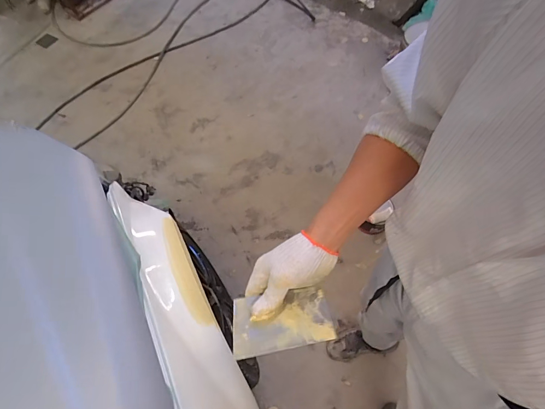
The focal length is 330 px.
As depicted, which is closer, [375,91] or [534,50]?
[534,50]

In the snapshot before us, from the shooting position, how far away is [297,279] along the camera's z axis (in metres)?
0.427

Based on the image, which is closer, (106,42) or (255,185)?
(255,185)

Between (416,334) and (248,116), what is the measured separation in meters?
1.548

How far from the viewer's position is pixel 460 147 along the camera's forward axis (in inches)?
11.07

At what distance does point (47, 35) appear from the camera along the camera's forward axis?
2.245 metres

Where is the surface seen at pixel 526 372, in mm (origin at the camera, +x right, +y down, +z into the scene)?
(212, 140, 277)

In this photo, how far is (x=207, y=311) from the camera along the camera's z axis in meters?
0.812

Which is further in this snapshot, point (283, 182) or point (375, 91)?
point (375, 91)

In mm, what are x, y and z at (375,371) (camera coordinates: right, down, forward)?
(402, 650, 1290)

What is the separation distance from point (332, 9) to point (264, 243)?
1.773m

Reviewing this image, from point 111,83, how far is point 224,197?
3.736 feet

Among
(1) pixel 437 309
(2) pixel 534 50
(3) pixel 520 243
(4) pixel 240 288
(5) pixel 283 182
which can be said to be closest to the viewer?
(2) pixel 534 50

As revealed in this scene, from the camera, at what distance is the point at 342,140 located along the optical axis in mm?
1779

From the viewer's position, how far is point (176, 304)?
0.779m

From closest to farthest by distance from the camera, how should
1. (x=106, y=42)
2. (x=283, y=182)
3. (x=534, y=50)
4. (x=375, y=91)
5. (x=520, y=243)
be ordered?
(x=534, y=50)
(x=520, y=243)
(x=283, y=182)
(x=375, y=91)
(x=106, y=42)

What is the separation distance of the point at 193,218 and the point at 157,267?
435 mm

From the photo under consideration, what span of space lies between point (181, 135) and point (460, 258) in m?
1.801

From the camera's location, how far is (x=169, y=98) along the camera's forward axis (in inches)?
79.92

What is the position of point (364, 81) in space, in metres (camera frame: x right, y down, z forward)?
(0.540, -0.721, 1.936)

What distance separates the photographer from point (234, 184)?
5.625 feet

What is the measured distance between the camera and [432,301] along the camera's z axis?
40.0cm

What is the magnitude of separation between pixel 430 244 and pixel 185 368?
57.5 centimetres
